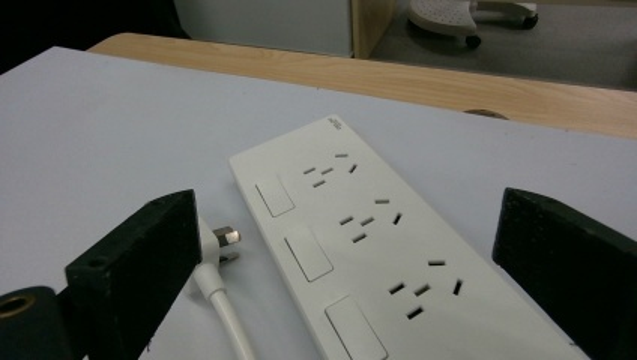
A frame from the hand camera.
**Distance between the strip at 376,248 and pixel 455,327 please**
1.9 inches

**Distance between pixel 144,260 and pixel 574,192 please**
9.3 inches

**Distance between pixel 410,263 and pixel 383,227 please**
0.9 inches

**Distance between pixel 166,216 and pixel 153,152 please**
8.7 inches

